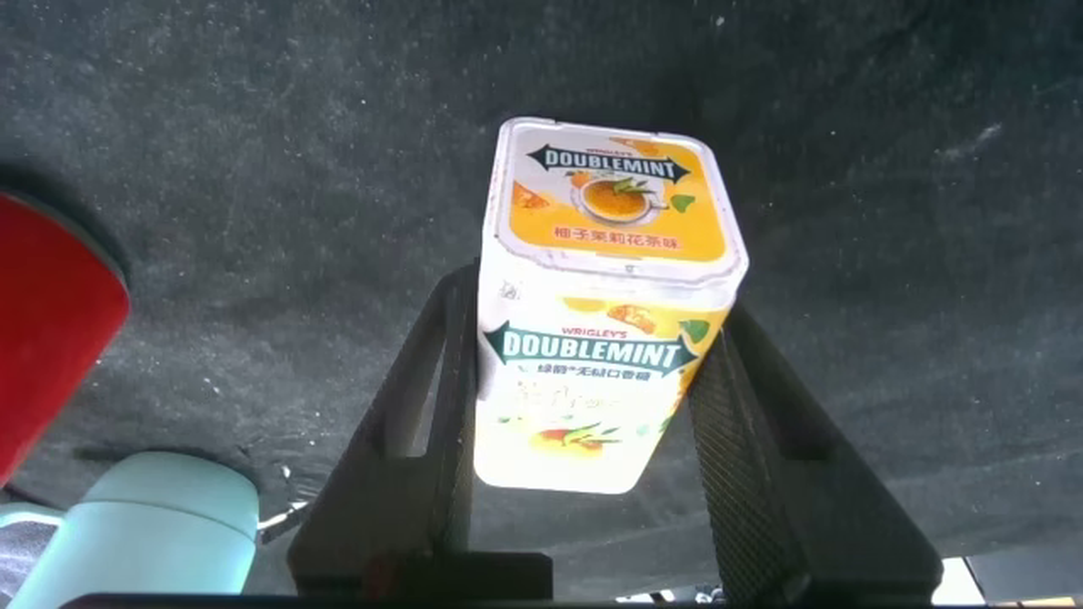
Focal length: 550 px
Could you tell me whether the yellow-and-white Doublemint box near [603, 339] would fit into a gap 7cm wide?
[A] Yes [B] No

A

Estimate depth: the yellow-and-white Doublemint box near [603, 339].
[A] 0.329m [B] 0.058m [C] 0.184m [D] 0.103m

D

